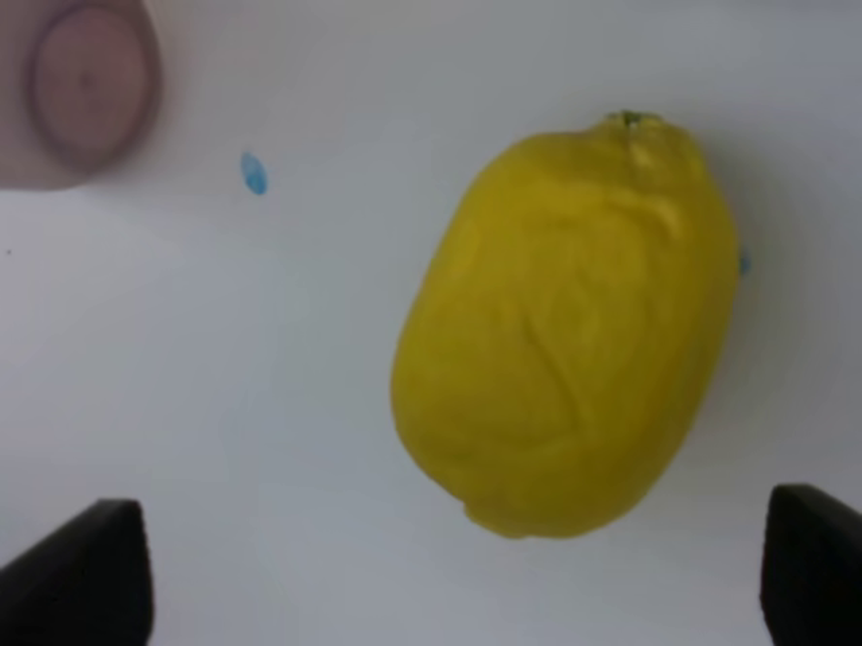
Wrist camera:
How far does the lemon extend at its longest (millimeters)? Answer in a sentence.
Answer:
I'd put the lemon at 87 millimeters.
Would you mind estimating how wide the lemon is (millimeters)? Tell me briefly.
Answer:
The lemon: about 59 millimeters.
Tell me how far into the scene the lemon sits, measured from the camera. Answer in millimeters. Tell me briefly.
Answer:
146 millimeters, roughly.
